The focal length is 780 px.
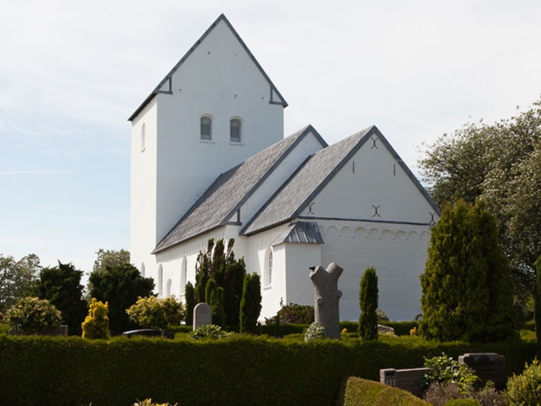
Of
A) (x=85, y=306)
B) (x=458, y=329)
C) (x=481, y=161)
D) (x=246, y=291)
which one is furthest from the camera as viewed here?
(x=481, y=161)

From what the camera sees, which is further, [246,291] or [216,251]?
[216,251]

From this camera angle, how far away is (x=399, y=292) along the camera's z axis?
25137mm

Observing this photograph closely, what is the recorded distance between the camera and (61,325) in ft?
60.3

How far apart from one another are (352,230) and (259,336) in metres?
12.0

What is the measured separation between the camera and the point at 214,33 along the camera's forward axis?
38.7 metres

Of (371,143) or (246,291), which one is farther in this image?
(371,143)

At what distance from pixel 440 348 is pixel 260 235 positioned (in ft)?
44.5

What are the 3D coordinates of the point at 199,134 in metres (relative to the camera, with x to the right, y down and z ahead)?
(-3.53, -3.40, 38.61)

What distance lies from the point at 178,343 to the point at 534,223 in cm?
1817

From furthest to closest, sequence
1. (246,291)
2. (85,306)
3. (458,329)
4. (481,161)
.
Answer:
(481,161), (85,306), (246,291), (458,329)

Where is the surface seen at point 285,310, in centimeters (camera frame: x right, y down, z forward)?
(44, 318, 2310)

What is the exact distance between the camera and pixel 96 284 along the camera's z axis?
24.2m

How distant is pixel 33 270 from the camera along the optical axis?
5842cm

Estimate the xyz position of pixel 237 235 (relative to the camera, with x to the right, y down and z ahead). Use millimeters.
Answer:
(-1206, 1165, 28252)

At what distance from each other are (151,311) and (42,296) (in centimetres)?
410

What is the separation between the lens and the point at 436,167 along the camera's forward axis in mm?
37424

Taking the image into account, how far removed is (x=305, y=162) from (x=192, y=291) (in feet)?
27.5

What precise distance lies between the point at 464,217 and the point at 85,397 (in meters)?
8.12

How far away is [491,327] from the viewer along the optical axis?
1498cm

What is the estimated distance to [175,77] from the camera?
38.2 meters

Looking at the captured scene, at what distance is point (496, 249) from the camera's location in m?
15.6

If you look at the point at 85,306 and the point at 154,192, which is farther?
the point at 154,192
